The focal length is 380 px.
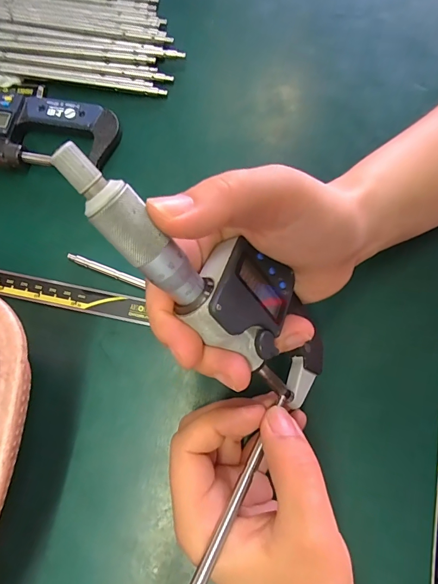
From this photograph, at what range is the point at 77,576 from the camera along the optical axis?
0.212 meters

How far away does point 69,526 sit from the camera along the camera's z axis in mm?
217

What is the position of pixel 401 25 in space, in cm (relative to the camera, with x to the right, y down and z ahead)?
(13.7, -20.1, 30.1)

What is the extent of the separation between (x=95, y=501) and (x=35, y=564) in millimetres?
48

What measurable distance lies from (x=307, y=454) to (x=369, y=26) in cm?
31.7

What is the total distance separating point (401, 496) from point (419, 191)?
17.3 cm

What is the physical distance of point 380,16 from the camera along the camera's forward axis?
0.305m

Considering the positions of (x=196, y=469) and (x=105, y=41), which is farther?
(x=105, y=41)

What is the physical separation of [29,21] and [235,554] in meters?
0.372

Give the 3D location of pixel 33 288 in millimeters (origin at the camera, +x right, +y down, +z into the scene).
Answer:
(-123, -2, 245)

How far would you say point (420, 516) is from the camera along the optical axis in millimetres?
221

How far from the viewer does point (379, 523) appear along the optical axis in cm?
21.9

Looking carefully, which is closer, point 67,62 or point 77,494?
point 77,494

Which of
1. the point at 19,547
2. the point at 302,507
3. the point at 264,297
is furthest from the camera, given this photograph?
the point at 19,547

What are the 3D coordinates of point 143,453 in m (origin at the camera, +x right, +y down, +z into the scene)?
(-0.047, 0.099, 0.226)

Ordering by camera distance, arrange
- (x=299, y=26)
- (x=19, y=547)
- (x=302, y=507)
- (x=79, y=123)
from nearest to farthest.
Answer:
1. (x=302, y=507)
2. (x=19, y=547)
3. (x=79, y=123)
4. (x=299, y=26)

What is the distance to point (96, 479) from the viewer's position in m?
0.221

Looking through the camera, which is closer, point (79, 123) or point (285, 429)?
point (285, 429)

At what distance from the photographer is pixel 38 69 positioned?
0.916 ft

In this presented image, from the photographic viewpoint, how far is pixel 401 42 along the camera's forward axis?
0.296 metres

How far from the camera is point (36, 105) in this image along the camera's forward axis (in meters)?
0.269

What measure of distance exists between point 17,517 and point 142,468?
7.6 cm

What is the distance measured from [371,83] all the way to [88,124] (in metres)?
0.208
